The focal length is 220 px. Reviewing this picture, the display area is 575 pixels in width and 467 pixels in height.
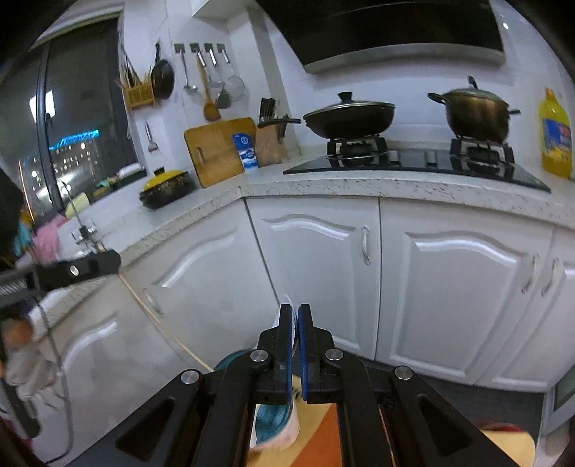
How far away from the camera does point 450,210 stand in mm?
360

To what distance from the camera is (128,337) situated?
0.463m

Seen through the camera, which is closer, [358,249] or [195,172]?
[358,249]

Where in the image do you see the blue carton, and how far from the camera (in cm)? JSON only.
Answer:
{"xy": [246, 152], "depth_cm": 94.4}

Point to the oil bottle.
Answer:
[556,134]

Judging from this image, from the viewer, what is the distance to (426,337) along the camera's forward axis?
0.563 metres

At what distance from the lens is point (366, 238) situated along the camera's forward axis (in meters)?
0.517

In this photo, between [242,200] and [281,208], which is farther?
[242,200]

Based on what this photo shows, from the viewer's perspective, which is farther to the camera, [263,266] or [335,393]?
[263,266]

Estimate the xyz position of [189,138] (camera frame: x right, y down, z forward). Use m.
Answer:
(-0.422, -0.492, 0.776)

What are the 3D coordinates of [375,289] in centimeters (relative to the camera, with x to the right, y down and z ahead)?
(24.7, 9.7, 59.6)

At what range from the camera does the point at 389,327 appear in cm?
64.3

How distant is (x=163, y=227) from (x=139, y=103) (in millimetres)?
792

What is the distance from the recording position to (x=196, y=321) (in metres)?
0.648

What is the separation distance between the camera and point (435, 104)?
0.603m

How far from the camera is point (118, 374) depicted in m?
0.431

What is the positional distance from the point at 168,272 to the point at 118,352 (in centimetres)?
28.8

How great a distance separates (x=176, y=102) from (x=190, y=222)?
0.670 metres

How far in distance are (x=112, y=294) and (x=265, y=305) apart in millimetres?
615
